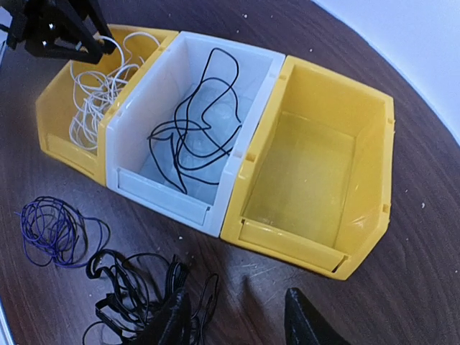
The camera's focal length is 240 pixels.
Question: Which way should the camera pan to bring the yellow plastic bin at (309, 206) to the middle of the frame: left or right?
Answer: Right

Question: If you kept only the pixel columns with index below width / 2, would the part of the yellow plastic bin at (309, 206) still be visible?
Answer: No

